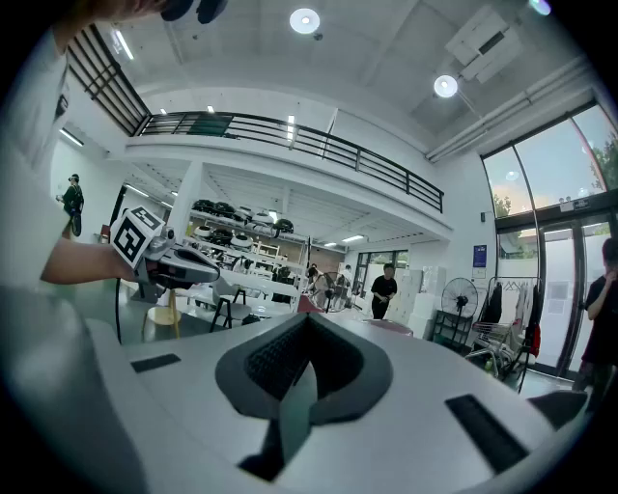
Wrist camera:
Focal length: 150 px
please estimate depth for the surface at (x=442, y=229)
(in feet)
~8.8 ft

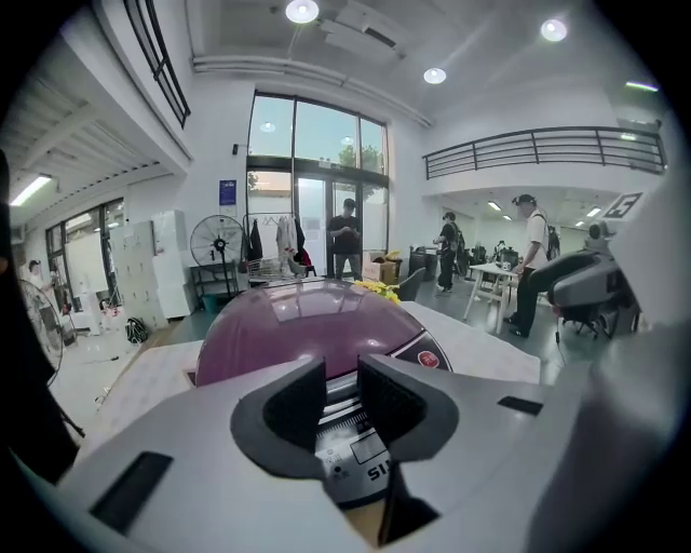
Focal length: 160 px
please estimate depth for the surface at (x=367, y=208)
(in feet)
~13.3 ft

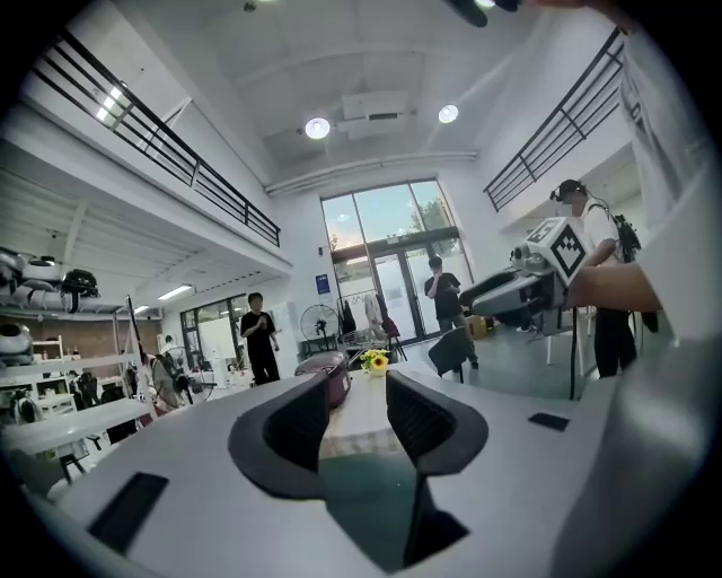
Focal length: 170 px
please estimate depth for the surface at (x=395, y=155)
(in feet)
~12.6 ft

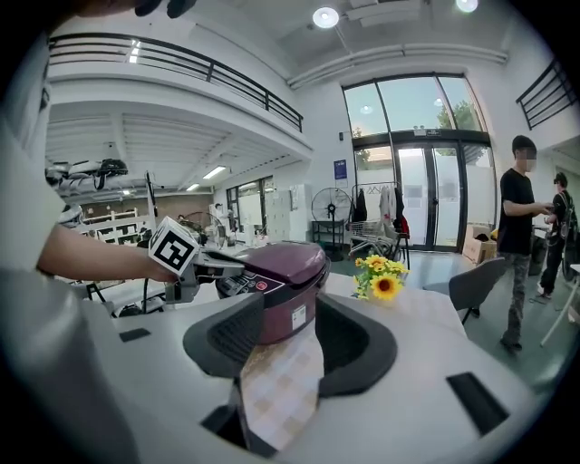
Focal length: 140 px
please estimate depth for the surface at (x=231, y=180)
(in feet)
~17.7 ft

